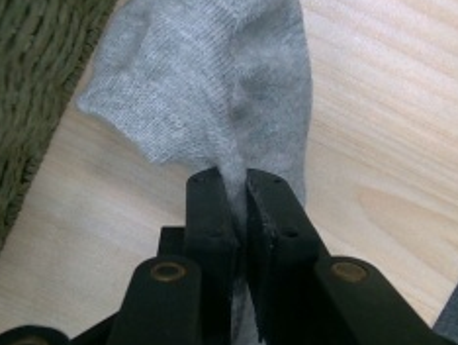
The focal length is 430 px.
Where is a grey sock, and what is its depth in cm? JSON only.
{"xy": [200, 87], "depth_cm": 9.7}
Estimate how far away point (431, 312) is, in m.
0.18
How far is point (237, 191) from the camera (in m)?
0.11
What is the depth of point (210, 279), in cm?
7.9
